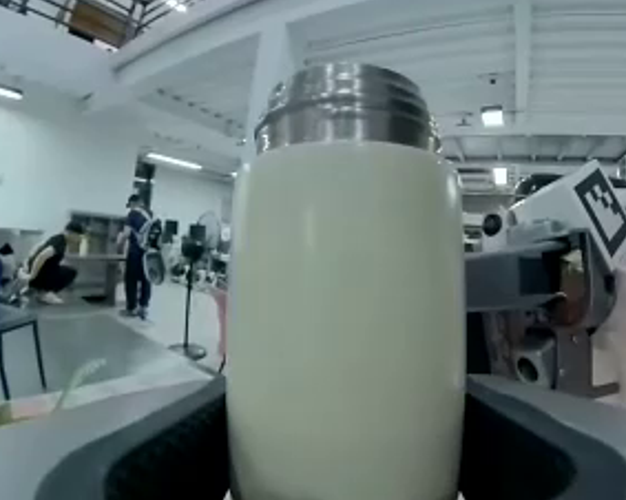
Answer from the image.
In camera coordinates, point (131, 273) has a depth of 14.3 feet.
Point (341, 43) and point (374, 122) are 9.2 feet apart.
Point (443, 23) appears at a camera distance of 6.4 feet.
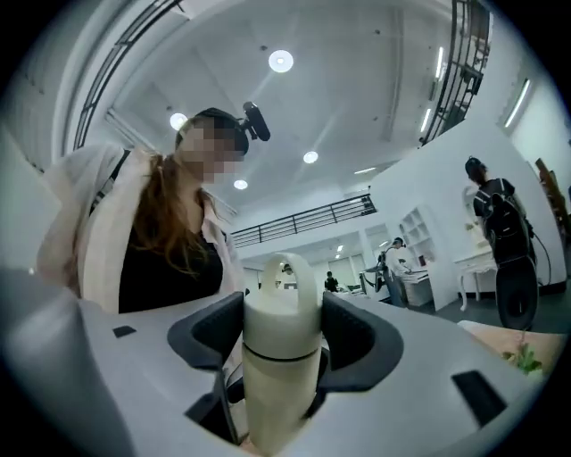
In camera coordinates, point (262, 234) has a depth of 18.1 feet.
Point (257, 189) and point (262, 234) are 7.2 feet apart.
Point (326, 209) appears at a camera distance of 16.5 feet.
